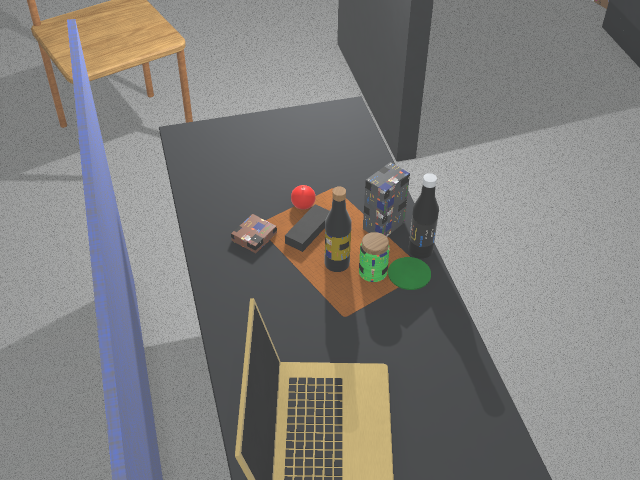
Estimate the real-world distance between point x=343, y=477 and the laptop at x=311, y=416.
0.5 ft
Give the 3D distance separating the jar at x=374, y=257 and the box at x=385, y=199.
0.5 ft
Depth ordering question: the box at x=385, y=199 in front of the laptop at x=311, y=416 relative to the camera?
No
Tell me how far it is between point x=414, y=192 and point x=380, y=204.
3.8 ft
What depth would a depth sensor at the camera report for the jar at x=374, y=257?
6.3 ft
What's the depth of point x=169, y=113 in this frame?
11.3 ft
